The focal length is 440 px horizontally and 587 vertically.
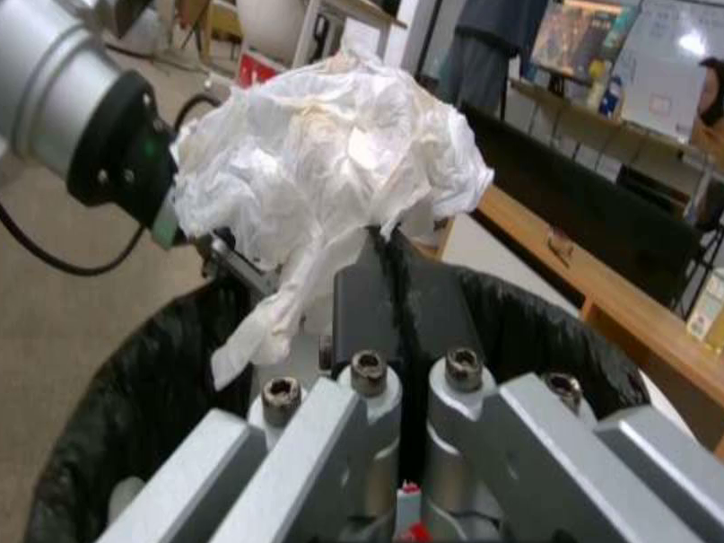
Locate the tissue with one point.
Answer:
(330, 159)

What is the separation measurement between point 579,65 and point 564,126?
262 mm

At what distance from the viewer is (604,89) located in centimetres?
239.6

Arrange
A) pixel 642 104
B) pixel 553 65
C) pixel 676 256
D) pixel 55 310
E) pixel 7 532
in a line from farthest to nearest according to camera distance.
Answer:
1. pixel 553 65
2. pixel 642 104
3. pixel 676 256
4. pixel 55 310
5. pixel 7 532

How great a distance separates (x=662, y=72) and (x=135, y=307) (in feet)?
7.684

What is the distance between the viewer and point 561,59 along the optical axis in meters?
2.653

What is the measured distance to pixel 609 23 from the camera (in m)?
2.472

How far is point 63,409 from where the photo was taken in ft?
2.377

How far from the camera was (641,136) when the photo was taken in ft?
7.214

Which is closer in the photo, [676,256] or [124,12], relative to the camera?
[124,12]

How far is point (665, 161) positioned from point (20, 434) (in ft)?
8.633

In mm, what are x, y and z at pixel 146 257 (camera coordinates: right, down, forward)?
(-584, -30, 1166)

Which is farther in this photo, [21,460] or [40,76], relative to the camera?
[21,460]

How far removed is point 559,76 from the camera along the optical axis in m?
2.672

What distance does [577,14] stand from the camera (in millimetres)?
2637

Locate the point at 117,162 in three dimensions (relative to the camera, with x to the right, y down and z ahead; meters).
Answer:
(-0.155, -0.052, 0.272)

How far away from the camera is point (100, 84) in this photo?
258 millimetres

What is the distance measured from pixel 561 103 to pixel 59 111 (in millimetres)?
2713
